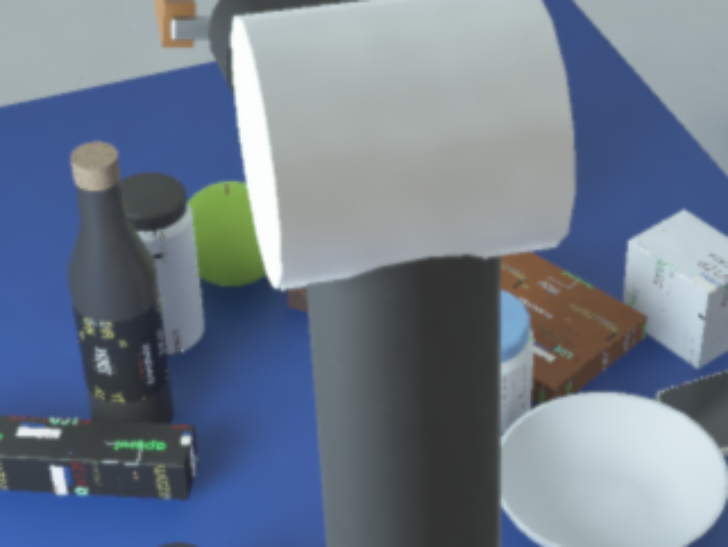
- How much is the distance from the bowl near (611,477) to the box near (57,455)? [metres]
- Close to 0.39 metres.
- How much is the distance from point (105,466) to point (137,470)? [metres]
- Close to 0.02 metres.
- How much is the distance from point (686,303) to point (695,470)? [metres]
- Close to 0.15 metres.
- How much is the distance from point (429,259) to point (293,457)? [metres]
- Close to 0.66 metres.
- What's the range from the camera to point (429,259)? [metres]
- Roughly 0.69 metres from the viewpoint.
